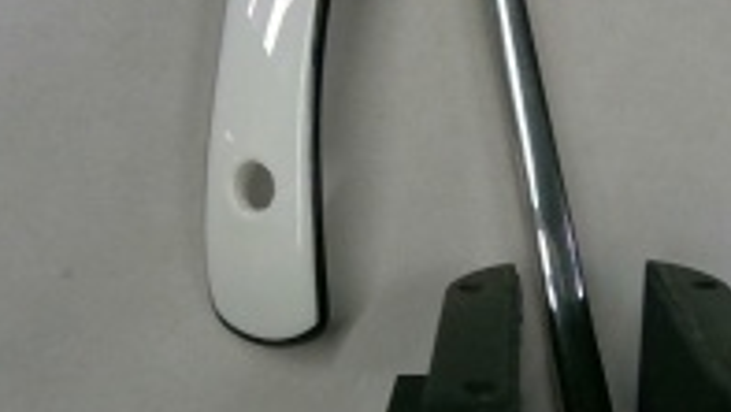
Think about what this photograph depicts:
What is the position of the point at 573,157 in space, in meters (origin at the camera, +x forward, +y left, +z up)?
(0.113, -0.030, 0.007)

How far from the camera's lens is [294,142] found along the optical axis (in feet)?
0.371

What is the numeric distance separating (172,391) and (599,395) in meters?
0.058

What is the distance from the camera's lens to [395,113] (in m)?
0.116

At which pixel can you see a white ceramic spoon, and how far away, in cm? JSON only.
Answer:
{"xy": [269, 109], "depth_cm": 11.4}

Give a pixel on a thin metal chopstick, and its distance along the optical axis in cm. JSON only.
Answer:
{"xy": [547, 202], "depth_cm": 11.1}

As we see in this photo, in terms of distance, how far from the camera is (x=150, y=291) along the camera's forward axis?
116mm

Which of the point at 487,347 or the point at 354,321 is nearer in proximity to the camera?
the point at 487,347

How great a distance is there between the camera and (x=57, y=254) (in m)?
0.118

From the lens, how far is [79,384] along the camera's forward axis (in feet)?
0.377

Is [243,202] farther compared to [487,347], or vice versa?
[243,202]

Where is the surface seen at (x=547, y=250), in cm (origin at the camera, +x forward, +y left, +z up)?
(11.1, -2.6, -0.6)

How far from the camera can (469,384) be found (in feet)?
0.233

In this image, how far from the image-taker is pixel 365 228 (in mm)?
114

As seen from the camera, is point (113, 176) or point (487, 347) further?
point (113, 176)

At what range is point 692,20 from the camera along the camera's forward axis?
0.374ft

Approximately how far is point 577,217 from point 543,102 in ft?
0.056

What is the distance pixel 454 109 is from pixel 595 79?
0.068 feet

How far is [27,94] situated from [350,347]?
0.184ft
